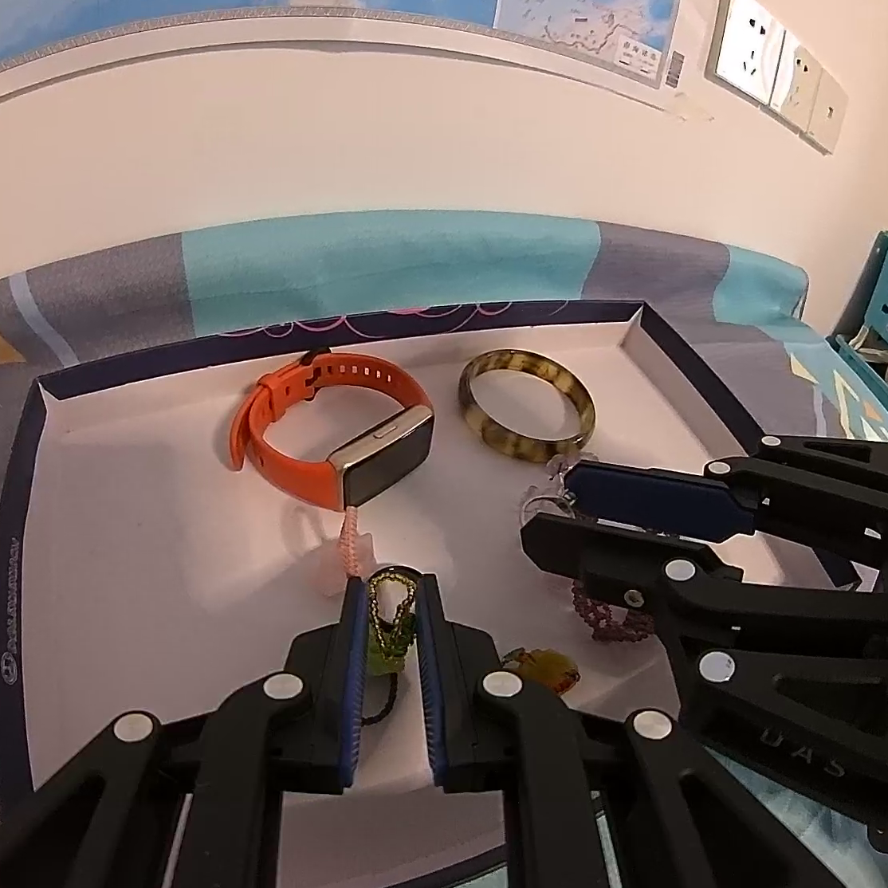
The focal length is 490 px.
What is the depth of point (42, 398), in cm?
15.6
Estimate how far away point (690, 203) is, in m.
0.293
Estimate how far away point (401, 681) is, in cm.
13.2
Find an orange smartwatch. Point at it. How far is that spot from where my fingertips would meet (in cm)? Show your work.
Where the fingertips would meet: at (386, 594), depth ≈ 13.1 cm
Orange smartwatch: at (390, 448), depth ≈ 15.8 cm
Ahead = object depth − fingertip depth = 15.8 − 13.1 = 2.7 cm
Right of the fingertips ≈ 0.1 cm
Down from the fingertips ≈ -4.1 cm
Distance = √(ahead² + right² + down²) = √(2.7² + 0.1² + (-4.1)²) = 4.9 cm
